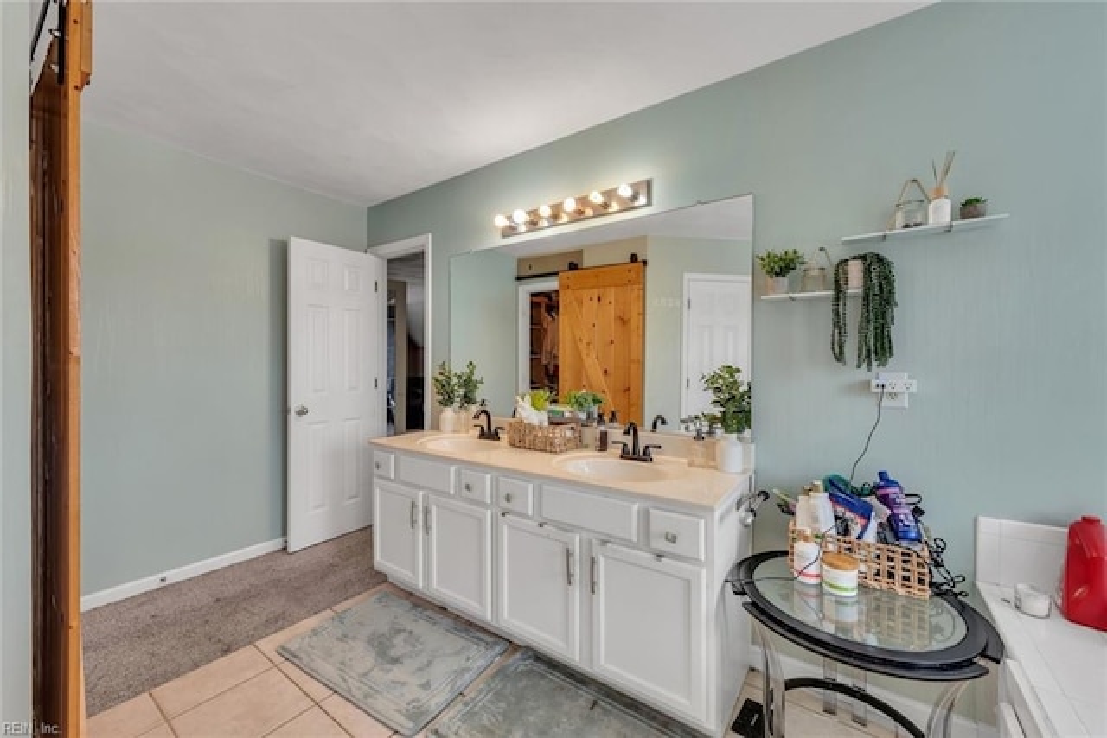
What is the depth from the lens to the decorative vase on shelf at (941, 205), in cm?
152.9
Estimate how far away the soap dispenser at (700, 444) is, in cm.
205.1
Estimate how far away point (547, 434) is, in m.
2.404
